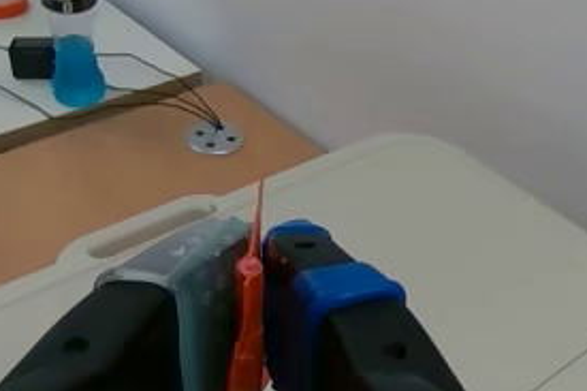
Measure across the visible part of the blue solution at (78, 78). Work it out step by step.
Physical size ≈ 9.7 cm
Edge pixels: (78, 35), (78, 107)
Size in pixels = 107 - 35 = 72 px
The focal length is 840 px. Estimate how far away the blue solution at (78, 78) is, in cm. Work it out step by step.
Depth = focal length * physical size / size in pixels = 840 * 9.7 / 72 = 113.2 cm
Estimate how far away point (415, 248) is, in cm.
62.6
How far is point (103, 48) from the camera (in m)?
1.26
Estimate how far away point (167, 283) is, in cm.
10.4
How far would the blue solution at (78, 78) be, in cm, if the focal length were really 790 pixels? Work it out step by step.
Depth = focal length * physical size / size in pixels = 790 * 9.7 / 72 = 106.4 cm
